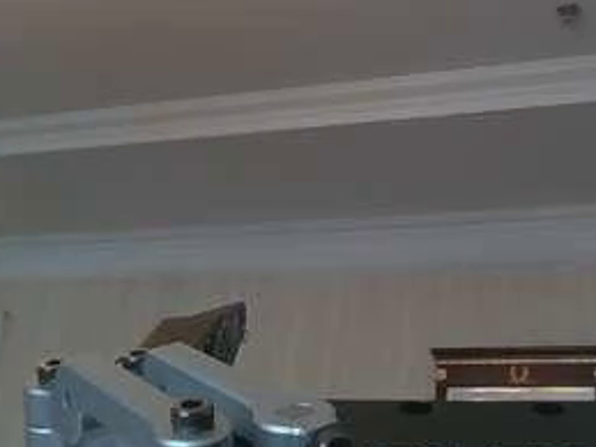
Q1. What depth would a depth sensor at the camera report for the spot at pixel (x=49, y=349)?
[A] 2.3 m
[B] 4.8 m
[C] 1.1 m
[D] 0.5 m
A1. B

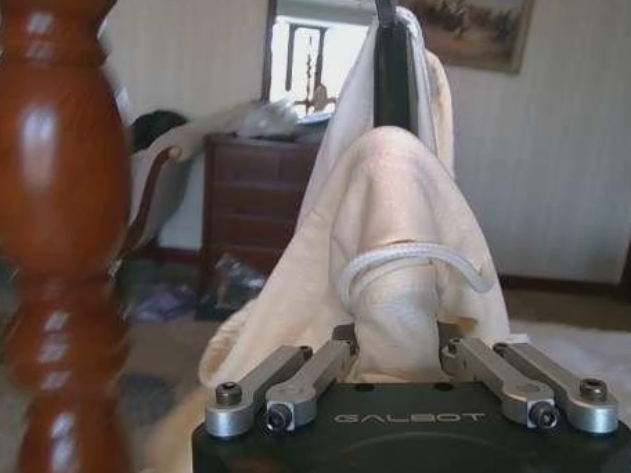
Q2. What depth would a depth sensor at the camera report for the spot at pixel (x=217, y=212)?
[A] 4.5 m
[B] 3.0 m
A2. B

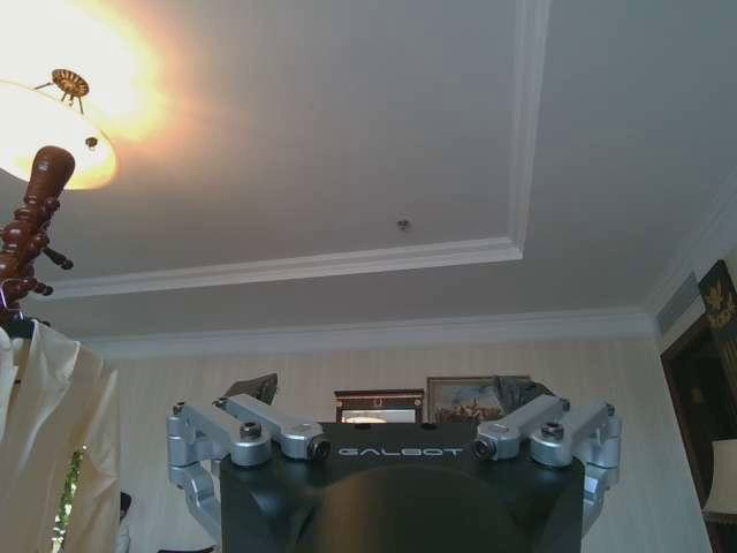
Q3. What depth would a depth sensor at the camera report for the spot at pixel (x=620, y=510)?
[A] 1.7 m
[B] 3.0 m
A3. B

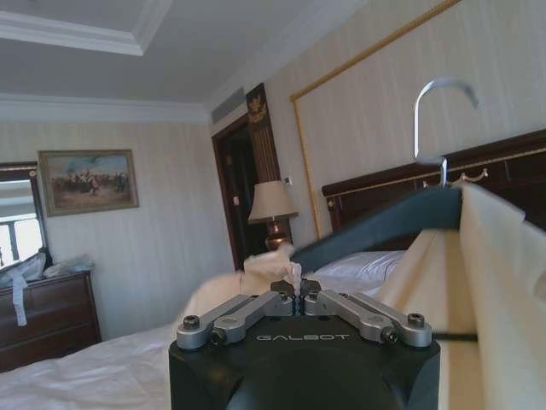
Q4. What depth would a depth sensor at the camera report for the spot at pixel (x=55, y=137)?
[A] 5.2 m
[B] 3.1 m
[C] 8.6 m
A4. B

